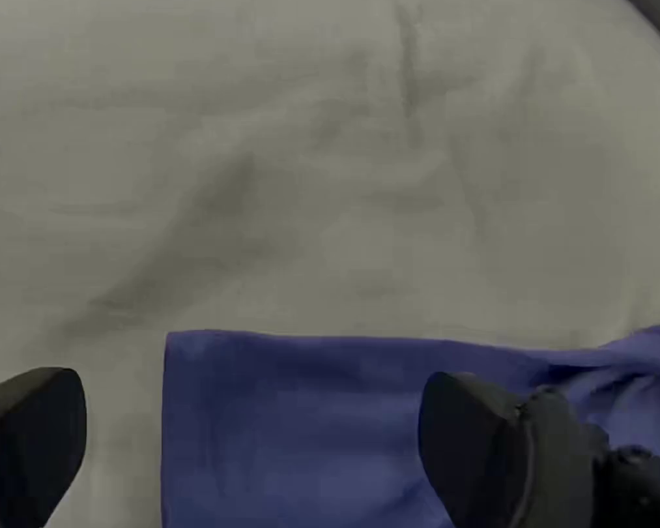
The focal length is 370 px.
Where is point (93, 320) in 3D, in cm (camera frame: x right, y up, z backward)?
(-9.8, -2.7, -13.5)

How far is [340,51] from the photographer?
0.696 feet

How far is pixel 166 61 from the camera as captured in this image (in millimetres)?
177

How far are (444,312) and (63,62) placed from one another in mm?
254

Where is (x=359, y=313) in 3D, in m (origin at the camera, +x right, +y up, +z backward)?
(0.012, -0.020, -0.151)

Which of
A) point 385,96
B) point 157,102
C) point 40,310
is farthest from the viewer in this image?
point 385,96

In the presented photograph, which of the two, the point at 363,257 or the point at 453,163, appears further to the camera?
the point at 453,163

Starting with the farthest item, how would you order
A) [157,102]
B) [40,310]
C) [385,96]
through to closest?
[385,96] > [157,102] > [40,310]

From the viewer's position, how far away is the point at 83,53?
0.166m

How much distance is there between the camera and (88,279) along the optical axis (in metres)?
0.138

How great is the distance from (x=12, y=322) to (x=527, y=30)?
493 mm

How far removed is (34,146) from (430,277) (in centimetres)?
21.1

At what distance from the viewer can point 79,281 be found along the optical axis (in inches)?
5.38

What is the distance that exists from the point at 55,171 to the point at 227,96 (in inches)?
3.94

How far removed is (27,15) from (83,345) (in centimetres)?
26.3

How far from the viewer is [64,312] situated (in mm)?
132

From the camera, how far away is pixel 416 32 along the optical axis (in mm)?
247

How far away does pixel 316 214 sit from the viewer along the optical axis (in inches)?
6.30

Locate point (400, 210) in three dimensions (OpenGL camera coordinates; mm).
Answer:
(33, 24, -169)

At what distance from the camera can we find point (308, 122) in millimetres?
179

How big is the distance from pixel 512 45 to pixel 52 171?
38.0cm

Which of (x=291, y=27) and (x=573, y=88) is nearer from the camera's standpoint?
(x=291, y=27)

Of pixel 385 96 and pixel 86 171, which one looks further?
pixel 385 96
